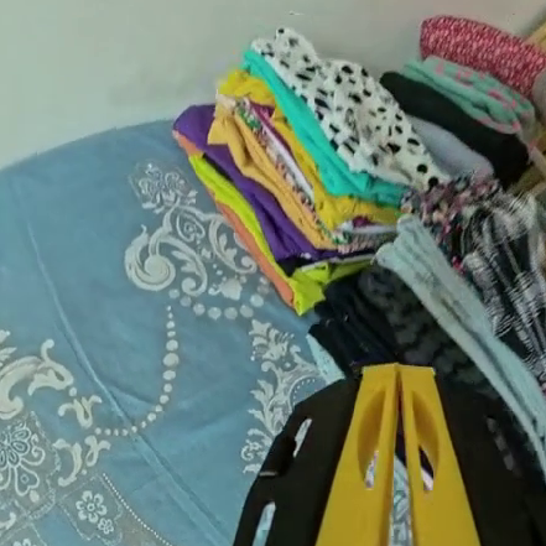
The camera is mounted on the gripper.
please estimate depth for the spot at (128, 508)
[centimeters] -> approx. 46.1 centimeters
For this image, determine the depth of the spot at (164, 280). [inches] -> approx. 28.8 inches
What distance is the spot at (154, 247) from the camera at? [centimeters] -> approx. 77.9 centimeters
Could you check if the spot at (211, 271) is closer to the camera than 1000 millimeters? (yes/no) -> yes
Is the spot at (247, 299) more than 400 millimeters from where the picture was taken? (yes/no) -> yes
